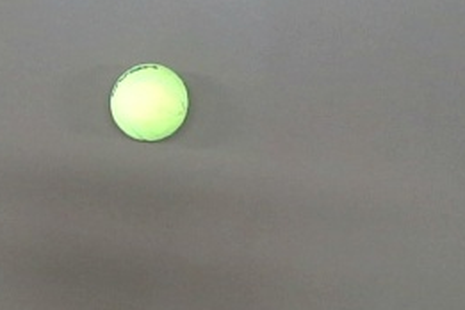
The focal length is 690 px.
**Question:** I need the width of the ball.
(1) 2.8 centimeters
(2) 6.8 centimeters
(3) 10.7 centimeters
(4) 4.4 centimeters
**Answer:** (2) 6.8 centimeters

